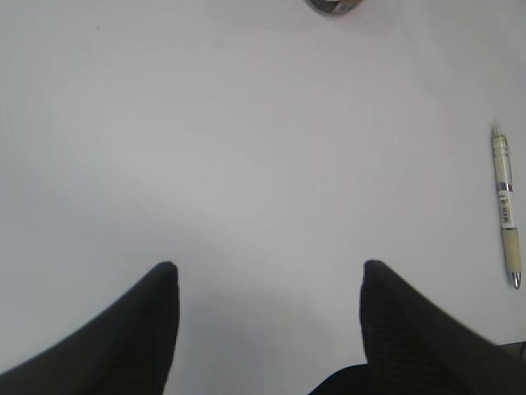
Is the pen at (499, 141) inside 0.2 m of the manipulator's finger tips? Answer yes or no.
No
